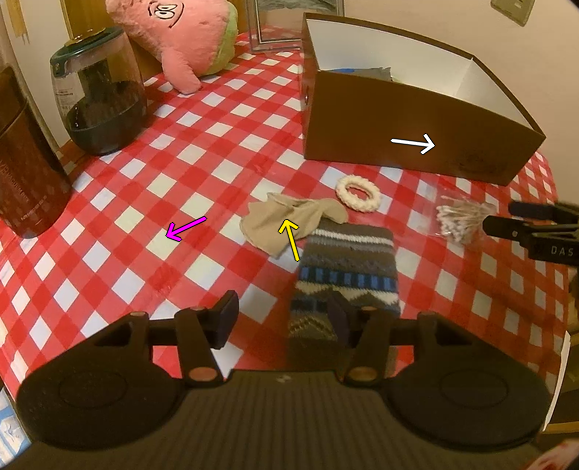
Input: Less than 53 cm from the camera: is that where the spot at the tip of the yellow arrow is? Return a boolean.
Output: True
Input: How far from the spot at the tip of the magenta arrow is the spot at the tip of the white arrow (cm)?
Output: Approx. 31.0 cm.
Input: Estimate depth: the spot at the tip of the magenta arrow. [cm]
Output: Approx. 25.1 cm.
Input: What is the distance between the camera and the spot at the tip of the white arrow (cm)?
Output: Approx. 28.0 cm.
